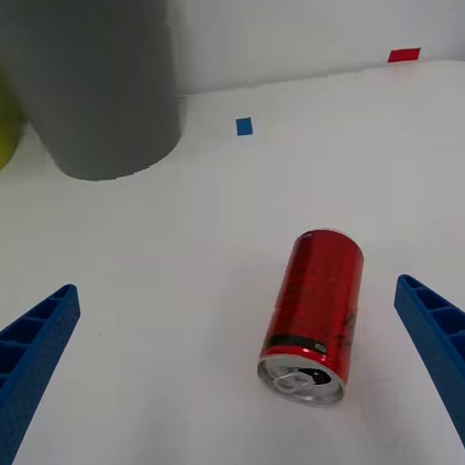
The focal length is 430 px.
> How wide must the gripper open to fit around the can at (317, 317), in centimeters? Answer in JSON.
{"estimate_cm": 5.0}
